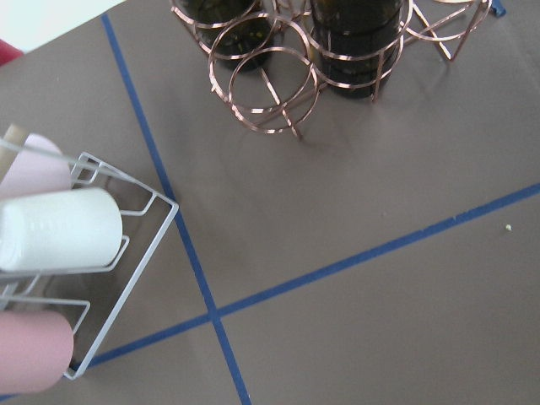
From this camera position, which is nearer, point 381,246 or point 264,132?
point 381,246

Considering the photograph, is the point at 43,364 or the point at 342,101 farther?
the point at 342,101

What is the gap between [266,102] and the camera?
435 millimetres

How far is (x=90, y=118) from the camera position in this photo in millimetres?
471

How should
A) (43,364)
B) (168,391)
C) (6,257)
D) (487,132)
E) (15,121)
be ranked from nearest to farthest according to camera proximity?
1. (6,257)
2. (43,364)
3. (487,132)
4. (168,391)
5. (15,121)

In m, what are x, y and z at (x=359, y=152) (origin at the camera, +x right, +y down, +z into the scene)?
(0.093, -0.055, 0.411)

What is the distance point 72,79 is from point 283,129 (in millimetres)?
274

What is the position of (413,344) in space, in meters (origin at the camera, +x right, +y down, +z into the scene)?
(0.138, 0.136, 0.381)

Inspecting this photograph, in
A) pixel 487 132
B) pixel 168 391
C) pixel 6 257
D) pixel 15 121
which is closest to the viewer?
pixel 6 257

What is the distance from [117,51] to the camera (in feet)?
1.559

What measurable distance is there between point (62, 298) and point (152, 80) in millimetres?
274

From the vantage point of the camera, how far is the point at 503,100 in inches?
15.40

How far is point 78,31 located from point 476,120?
0.475 meters

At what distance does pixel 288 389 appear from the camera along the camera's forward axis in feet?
1.301

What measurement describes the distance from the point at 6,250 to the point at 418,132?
0.384 meters

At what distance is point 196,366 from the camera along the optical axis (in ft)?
1.362

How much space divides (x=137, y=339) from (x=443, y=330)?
31.8 centimetres

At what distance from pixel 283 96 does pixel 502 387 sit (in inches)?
14.14

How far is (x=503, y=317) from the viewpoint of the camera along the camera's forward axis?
1.213 ft

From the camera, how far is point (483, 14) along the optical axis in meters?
0.402

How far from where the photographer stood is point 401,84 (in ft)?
1.348

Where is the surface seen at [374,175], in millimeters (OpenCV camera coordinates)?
(107, -30, 406)

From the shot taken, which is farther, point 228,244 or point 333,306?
point 228,244
